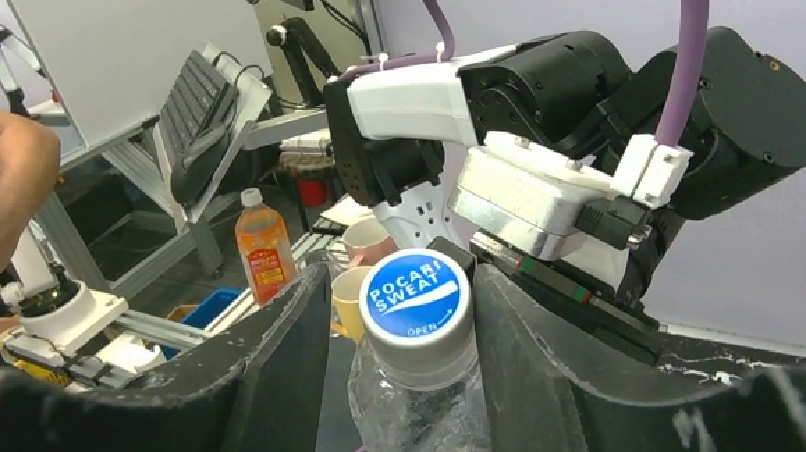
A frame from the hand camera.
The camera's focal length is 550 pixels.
**Question:** What is the depth value of the bottle seen at (261, 230)? Tell me briefly.
**Answer:** Roughly 85.7 cm.

**Question:** Quick check: width of the white cap seen at (415, 306)? Tell me briefly.
**Answer:** Something like 2.7 cm.

**Question:** depth of the white cap seen at (415, 306)
Tell me briefly.
**Answer:** Roughly 13.6 cm from the viewpoint.

